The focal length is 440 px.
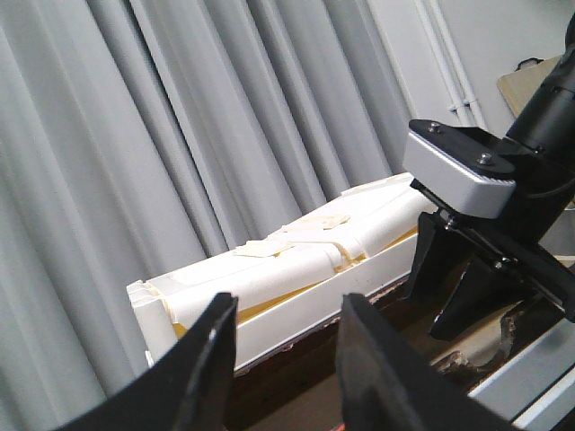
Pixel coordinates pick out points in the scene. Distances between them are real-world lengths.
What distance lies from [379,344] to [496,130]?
1.260 meters

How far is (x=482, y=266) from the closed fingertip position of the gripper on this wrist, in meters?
0.194

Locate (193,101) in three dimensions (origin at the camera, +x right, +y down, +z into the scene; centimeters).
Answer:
(-18.8, -19.3, 88.6)

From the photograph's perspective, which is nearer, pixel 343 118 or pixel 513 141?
pixel 513 141

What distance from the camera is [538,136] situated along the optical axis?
25.9 centimetres

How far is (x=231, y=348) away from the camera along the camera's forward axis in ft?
0.365

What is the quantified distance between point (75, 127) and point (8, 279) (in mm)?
278

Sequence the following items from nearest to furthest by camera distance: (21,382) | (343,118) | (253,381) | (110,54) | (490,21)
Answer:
(253,381)
(21,382)
(110,54)
(343,118)
(490,21)

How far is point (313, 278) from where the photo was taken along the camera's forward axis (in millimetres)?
348

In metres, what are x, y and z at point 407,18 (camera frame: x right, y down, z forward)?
(0.300, -0.450, 1.119)

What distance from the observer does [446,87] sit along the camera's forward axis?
3.747 feet

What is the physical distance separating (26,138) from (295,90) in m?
0.526

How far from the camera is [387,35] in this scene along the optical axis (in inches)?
42.79

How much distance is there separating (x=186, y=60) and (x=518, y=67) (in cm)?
93.7

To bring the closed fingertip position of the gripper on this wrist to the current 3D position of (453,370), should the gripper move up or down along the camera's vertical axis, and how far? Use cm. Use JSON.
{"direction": "down", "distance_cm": 6.5}

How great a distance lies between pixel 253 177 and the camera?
897 mm

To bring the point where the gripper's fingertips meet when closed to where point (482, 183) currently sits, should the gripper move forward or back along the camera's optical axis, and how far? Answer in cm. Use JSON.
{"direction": "forward", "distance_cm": 10.4}

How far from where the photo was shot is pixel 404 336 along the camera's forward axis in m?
0.367

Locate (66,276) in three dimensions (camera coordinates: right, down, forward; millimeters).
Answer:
(-383, 136, 772)

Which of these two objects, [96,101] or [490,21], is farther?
[490,21]

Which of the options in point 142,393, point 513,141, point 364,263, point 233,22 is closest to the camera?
point 142,393

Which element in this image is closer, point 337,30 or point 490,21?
point 337,30

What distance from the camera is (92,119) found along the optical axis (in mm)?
803

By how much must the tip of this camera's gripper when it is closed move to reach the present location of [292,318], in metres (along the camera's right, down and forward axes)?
(0.004, 0.059, 0.220)

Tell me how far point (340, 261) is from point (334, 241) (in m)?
0.024

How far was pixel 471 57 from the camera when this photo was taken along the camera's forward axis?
3.920 ft

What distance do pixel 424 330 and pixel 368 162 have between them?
2.303ft
